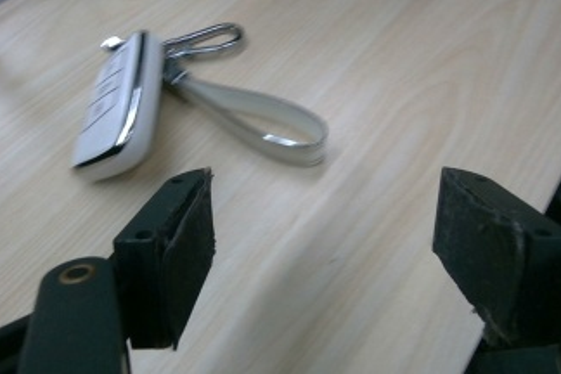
Tip to tip, the fob at 116,135 measures about 67 mm.
From where the picture was taken, the fob at 116,135 is about 147 mm away.
